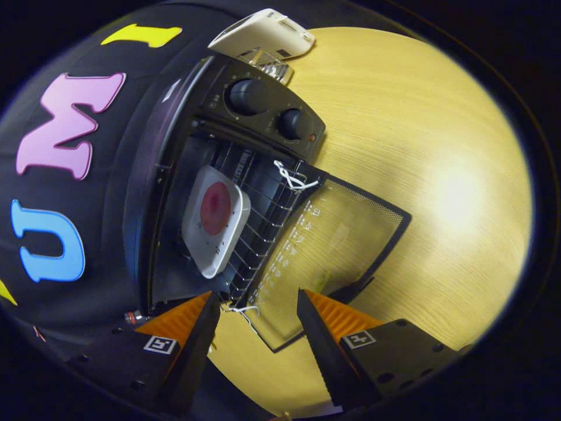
distance camera point column 328, row 244
Use a full sentence. The camera sees point column 328, row 244 at a depth of 21.2 cm.
Give the depth of point column 329, row 311 relative to the camera. Use a full sentence. Along the camera's viewing axis, point column 329, row 311 is 10.7 cm out.
At what distance from the camera does point column 411, row 241 appear? Use a full sentence. Point column 411, row 241 is at a depth of 16.4 cm.
